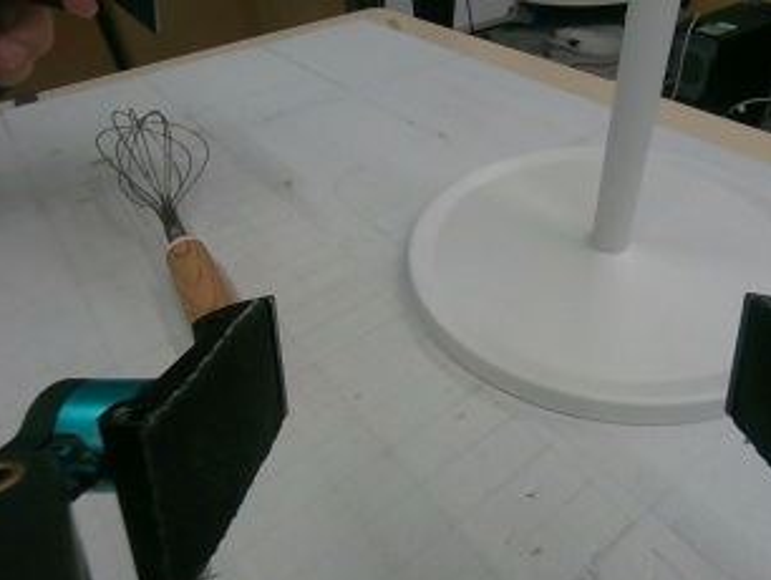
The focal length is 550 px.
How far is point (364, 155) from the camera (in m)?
0.392
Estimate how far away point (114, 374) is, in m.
0.244
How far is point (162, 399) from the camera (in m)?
0.067
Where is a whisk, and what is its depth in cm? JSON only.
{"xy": [157, 152], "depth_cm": 41.2}
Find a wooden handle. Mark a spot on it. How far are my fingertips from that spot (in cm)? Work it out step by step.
Where the fingertips would meet: pixel (490, 334), depth ≈ 11.2 cm
Wooden handle: pixel (202, 286), depth ≈ 25.7 cm
Ahead = object depth - fingertip depth = 25.7 - 11.2 = 14.5 cm
Right of the fingertips ≈ -12.4 cm
Down from the fingertips ≈ -1.4 cm
Straight-line distance = √(ahead² + right² + down²) = √(14.5² + (-12.4)² + (-1.4)²) = 19.1 cm
